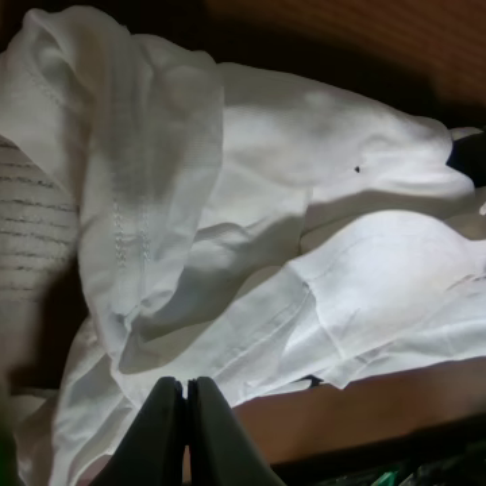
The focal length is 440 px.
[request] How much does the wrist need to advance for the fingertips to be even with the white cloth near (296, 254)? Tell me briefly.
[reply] 78 mm in the pointing direction.
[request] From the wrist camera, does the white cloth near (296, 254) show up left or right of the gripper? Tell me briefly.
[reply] I'd say right.
